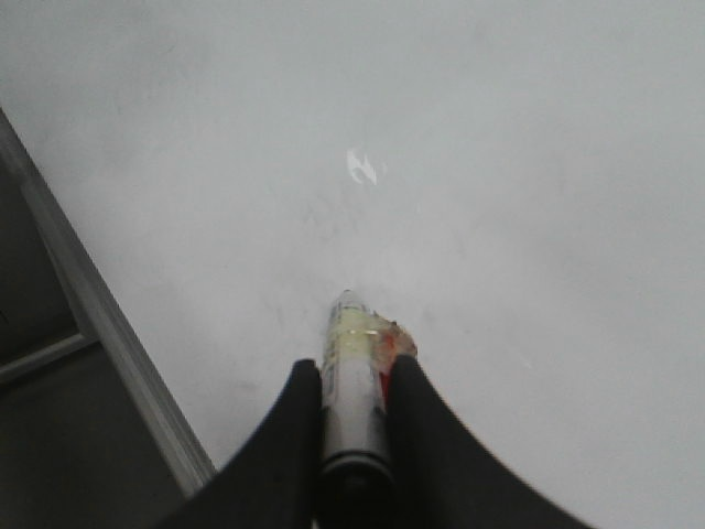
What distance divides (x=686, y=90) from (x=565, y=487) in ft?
0.455

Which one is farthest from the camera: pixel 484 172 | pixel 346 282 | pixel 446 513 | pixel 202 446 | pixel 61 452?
pixel 61 452

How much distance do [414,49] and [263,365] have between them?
0.157 m

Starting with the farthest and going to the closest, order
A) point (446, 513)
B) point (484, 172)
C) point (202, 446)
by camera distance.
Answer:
point (202, 446) > point (484, 172) > point (446, 513)

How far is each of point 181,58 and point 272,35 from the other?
68 millimetres

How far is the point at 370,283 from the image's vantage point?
0.230 metres

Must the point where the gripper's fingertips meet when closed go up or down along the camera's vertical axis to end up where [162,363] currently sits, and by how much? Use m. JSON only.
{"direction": "down", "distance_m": 0.025}

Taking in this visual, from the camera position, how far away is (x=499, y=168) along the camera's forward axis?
8.25 inches

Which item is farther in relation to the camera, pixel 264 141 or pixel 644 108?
pixel 264 141

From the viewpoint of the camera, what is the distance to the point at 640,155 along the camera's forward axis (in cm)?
18.6

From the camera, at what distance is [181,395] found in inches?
10.72

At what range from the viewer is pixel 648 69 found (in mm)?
189

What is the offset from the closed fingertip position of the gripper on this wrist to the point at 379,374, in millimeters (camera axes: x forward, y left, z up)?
(2, -4, 5)

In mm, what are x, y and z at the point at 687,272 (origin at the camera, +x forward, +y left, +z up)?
(175, -106, -6)

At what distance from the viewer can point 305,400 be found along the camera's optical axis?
0.093 meters

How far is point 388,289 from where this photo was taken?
0.739 ft

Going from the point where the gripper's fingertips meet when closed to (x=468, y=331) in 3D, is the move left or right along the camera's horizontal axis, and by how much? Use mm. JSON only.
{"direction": "right", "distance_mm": 42}

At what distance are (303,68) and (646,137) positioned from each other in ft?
0.518

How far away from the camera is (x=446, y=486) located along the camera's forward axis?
0.226 feet

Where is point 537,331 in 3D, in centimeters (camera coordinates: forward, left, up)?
(19.4, -6.4, -2.8)

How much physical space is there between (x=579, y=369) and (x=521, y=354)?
2.0 cm

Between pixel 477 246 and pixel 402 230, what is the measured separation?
33 millimetres

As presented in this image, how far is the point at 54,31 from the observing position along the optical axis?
39.6 centimetres

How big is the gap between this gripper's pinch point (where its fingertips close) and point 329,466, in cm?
3.0

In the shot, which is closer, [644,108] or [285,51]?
[644,108]

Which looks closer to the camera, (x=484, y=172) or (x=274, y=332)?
(x=484, y=172)

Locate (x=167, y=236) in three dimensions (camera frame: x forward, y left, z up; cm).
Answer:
(29.6, 10.3, 0.9)
